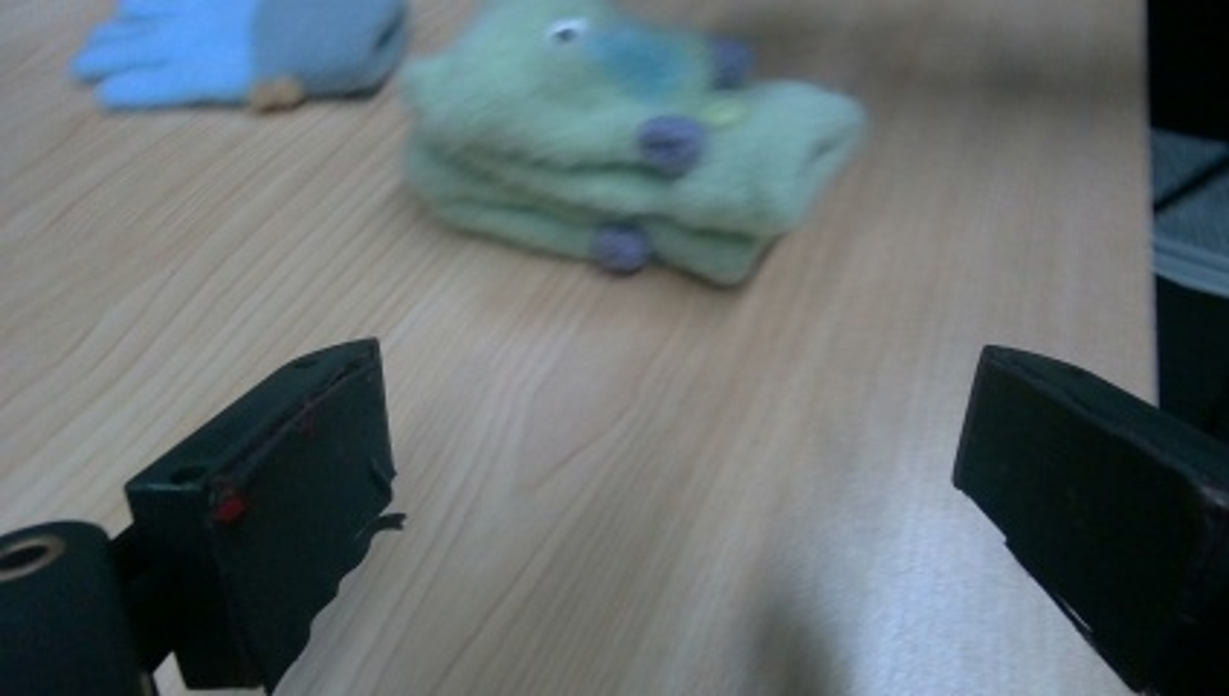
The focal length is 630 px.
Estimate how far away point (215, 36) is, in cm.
24.3
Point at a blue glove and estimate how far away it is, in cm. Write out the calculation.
Pixel: (239, 50)
Opposite edges: (79, 55), (404, 55)
Span in the image = 404 − 79 = 325 px
True span ≈ 12.8 cm
Depth = focal length × true span / span in the image = 630 × 12.8 / 325 = 24.8 cm
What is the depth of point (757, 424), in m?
0.149
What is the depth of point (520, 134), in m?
0.160
